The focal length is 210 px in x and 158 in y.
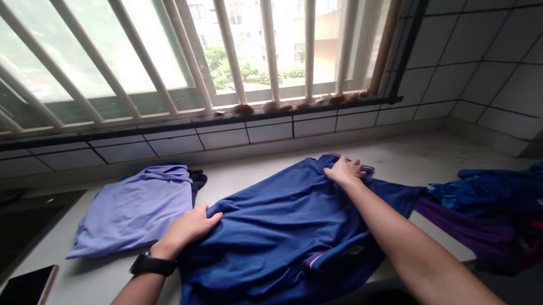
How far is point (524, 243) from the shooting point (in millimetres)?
355

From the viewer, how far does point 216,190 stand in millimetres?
659

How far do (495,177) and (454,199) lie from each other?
0.11 meters

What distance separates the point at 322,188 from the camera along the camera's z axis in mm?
523

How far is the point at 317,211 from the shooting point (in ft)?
1.49

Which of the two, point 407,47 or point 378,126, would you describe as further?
point 378,126

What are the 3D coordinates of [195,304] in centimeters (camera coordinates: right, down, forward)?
(-11.8, 31.3, 29.6)

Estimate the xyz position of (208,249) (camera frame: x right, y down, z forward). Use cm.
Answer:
(-11.4, 23.2, 35.8)

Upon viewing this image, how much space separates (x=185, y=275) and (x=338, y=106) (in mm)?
679

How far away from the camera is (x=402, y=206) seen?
45.8 centimetres

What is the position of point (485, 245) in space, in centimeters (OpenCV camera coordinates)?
(38.2, 22.1, 34.7)

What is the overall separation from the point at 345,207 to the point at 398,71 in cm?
53.9

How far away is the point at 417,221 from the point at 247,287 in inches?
14.95

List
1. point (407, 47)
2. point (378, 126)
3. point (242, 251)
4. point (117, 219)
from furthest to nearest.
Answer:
1. point (378, 126)
2. point (407, 47)
3. point (117, 219)
4. point (242, 251)

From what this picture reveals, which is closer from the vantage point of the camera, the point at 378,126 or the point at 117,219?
the point at 117,219

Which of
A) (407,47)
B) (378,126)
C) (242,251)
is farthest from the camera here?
(378,126)

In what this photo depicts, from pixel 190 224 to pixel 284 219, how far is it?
0.618 feet

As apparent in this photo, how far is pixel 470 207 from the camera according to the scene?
1.342ft

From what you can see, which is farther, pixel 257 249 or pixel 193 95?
pixel 193 95

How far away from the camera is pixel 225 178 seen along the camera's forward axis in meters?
0.70

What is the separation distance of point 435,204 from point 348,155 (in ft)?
0.99

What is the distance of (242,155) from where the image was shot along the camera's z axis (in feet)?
2.37

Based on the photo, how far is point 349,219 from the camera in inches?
16.36
